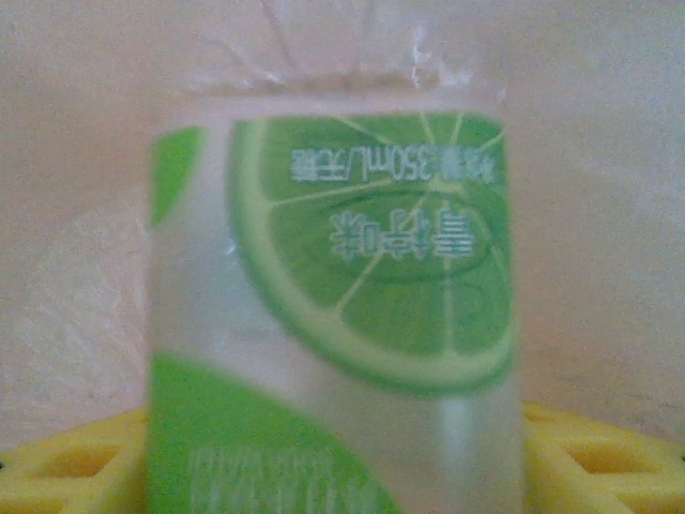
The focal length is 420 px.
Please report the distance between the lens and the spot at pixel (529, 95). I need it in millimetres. 303 millimetres.
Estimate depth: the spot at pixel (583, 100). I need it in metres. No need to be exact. 0.30 metres.
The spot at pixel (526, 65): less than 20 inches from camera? Yes.
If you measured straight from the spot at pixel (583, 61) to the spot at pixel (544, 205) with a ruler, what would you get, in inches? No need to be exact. 4 inches.
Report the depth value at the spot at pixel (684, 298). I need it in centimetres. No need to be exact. 30 centimetres.
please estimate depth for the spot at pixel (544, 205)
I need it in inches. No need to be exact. 12 inches.
